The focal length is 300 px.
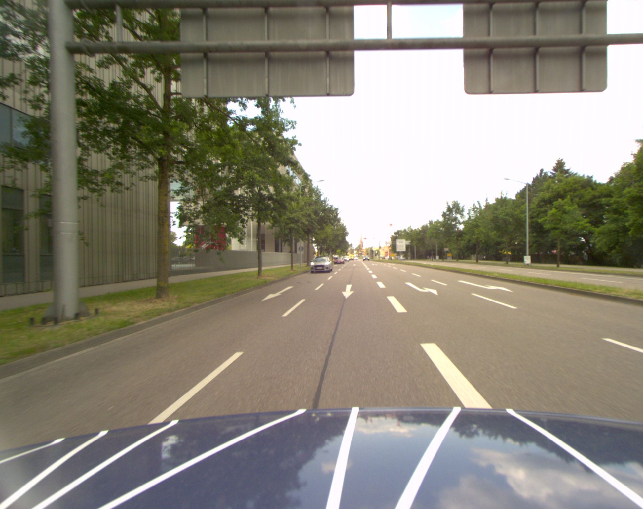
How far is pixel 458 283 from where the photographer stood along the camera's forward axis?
1438 centimetres

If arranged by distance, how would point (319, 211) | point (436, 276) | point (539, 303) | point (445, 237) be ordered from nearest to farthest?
1. point (539, 303)
2. point (436, 276)
3. point (319, 211)
4. point (445, 237)

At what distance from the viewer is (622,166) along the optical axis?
26.1 meters

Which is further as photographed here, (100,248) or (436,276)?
(436,276)

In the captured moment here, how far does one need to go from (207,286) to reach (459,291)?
41.2ft

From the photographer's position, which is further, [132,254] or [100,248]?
[132,254]

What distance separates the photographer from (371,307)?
910 cm

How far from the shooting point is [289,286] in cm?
1718

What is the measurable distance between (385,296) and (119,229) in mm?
15496

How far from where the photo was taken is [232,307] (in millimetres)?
10708

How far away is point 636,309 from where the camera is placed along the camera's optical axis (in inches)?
263

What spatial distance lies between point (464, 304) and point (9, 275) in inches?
655

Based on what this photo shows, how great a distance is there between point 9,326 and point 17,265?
6877 millimetres

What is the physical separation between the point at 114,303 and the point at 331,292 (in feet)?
26.0

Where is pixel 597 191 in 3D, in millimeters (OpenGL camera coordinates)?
(31851, 7226, -31080)

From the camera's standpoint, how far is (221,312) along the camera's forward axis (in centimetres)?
982

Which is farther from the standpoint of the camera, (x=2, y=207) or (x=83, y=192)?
(x=2, y=207)

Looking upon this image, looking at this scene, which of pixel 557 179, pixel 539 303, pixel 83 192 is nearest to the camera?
pixel 539 303

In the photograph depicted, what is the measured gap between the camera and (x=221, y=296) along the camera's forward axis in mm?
12157

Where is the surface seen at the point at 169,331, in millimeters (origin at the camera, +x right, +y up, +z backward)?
(-3546, -1833, -7633)

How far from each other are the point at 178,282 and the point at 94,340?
13.1m

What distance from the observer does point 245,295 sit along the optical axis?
538 inches

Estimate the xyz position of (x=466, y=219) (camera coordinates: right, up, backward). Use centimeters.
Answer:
(2451, 586, -4786)
